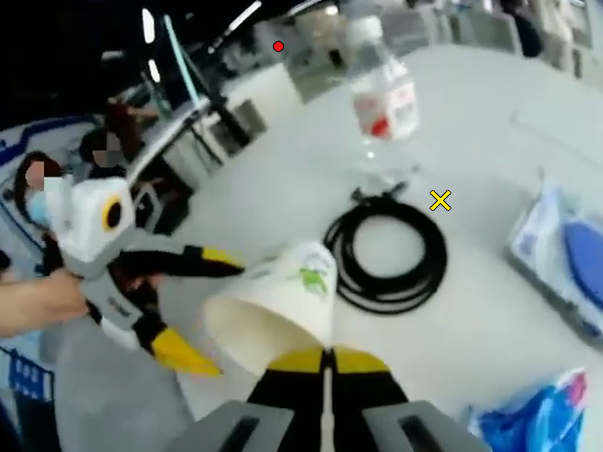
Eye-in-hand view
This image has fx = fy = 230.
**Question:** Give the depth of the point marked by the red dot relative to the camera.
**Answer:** 379.8 centimeters.

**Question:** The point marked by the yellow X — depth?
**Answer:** 20.2 centimeters.

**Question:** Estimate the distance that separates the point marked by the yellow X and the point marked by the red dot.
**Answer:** 521.6 centimeters.

